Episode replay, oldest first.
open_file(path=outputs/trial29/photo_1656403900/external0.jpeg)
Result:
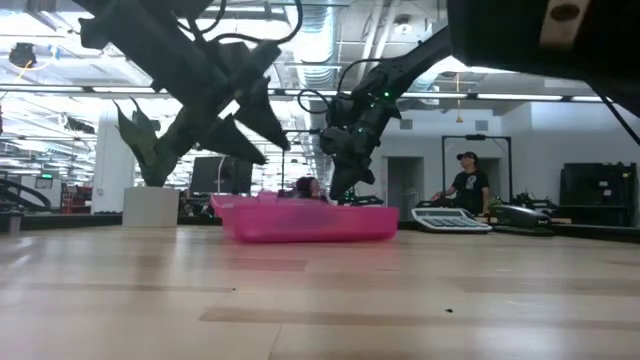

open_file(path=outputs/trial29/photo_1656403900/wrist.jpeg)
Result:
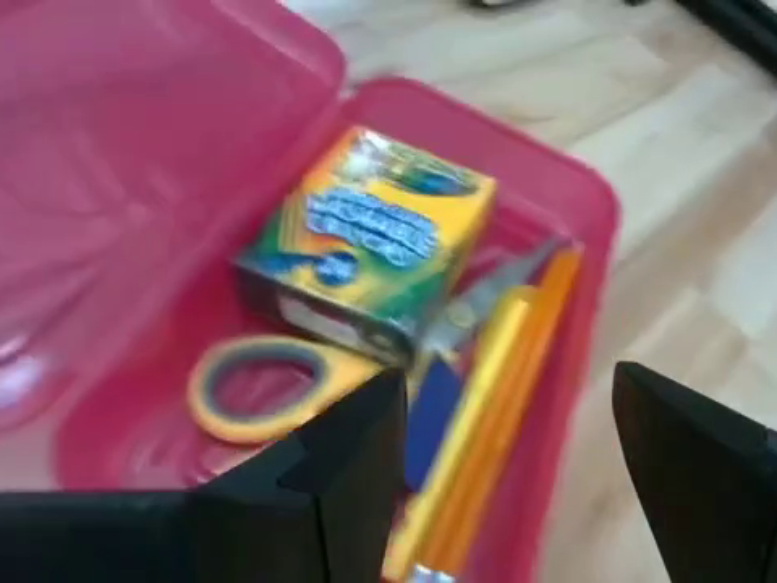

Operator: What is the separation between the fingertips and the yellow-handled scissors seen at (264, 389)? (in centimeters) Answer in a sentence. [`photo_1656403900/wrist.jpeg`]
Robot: The gap between the jaw tips and the yellow-handled scissors seen at (264, 389) is about 11.9cm.
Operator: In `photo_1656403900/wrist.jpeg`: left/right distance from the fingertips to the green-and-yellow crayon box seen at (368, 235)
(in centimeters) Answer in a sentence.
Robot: Compared with the fingertips, the green-and-yellow crayon box seen at (368, 235) sits off to the side by 4.7cm left.
